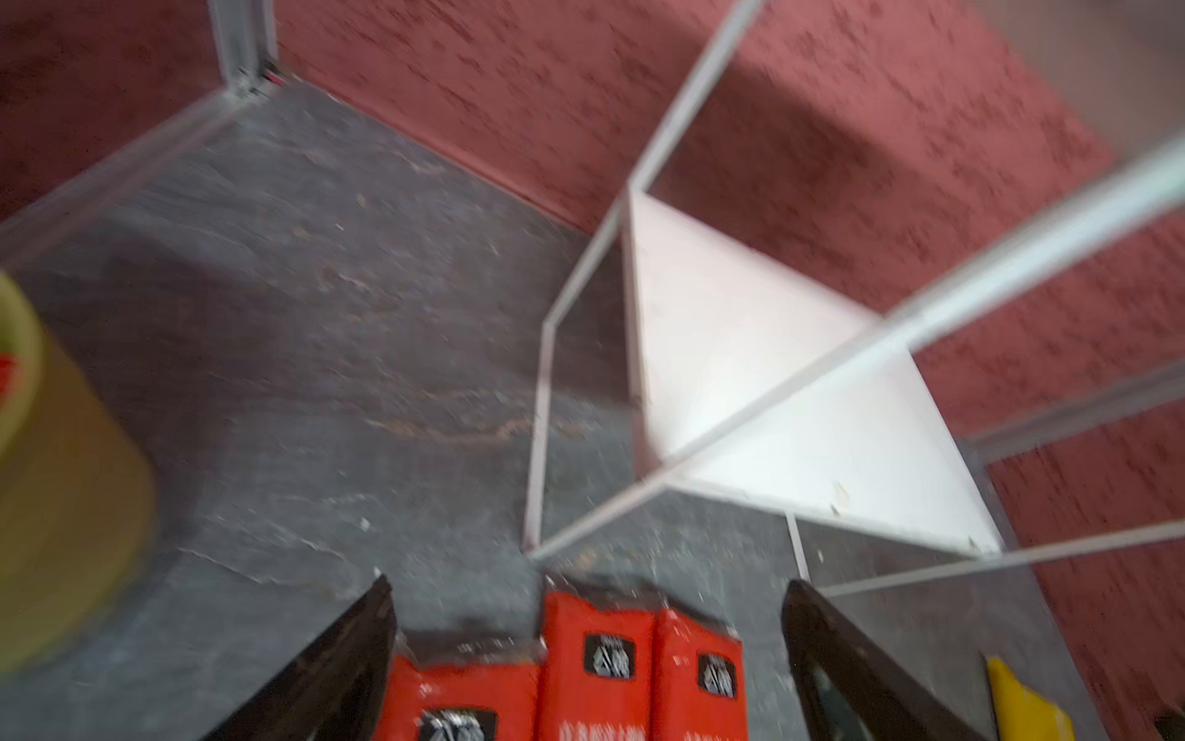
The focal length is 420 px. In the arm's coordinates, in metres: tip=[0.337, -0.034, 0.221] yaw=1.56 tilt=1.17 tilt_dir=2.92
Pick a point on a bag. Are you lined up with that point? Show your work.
Bag: at (466, 698)
Going straight down, the gripper lands at: (427, 668)
Error right in the picture ≈ 0.023 m
Error up in the picture ≈ -0.012 m
Picture right, in the arm's axes = (cos(yaw), sin(yaw)) = (cos(1.56), sin(1.56)) = (0.011, 1.000)
Picture up, in the arm's axes = (-sin(yaw), cos(yaw)) = (-1.000, 0.011)
Move = error right * picture right + error up * picture up = 0.023 * (0.011, 1.000) + (-0.012) * (-1.000, 0.011) = (0.012, 0.023) m
New position = tip + move = (0.337, -0.034) + (0.012, 0.023) = (0.349, -0.011) m
Length of the move = sqrt(0.012^2 + 0.023^2) = 0.026 m
Lined up (within 0.02 m)? 0.026 >= 0.02, so no
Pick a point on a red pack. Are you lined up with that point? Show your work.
Red pack: at (697, 652)
Going straight down, the gripper lands at: (427, 668)
Error right in the picture ≈ 0.175 m
Error up in the picture ≈ 0.012 m
Picture right, in the arm's axes = (cos(yaw), sin(yaw)) = (cos(1.56), sin(1.56)) = (0.011, 1.000)
Picture up, in the arm's axes = (-sin(yaw), cos(yaw)) = (-1.000, 0.011)
Move = error right * picture right + error up * picture up = 0.175 * (0.011, 1.000) + 0.012 * (-1.000, 0.011) = (-0.010, 0.175) m
New position = tip + move = (0.337, -0.034) + (-0.010, 0.175) = (0.327, 0.141) m
Length of the move = sqrt((-0.010)^2 + 0.175^2) = 0.175 m
Lined up (within 0.02 m)? 0.175 >= 0.02, so no
